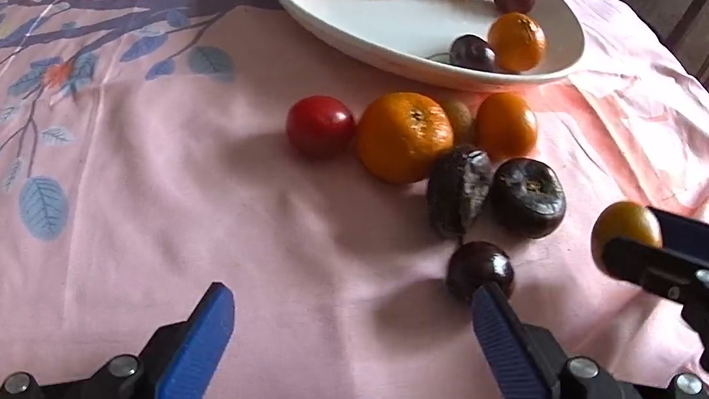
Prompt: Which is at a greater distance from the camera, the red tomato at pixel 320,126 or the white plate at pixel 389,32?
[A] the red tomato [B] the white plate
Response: B

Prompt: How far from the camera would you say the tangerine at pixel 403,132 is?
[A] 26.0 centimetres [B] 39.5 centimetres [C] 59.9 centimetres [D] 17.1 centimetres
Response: D

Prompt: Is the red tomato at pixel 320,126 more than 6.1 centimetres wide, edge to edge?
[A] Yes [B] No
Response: B

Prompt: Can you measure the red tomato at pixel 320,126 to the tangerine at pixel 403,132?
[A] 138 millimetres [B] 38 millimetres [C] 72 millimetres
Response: B

